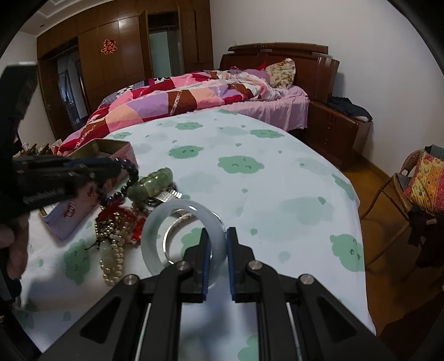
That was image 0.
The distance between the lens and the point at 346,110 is 38.7 inches.
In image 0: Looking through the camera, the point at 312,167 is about 9.0 inches away.
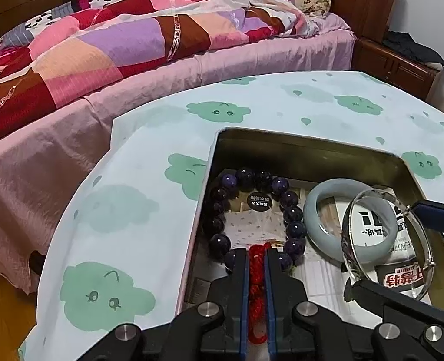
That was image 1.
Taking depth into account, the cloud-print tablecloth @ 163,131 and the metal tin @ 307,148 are 5.2 inches apart.
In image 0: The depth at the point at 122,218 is 6.3 inches.
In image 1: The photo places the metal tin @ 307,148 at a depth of 7.4 inches.
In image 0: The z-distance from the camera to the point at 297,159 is 9.9 inches.
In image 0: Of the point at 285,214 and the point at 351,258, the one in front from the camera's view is the point at 351,258.
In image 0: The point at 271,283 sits 2.5 inches from the camera.
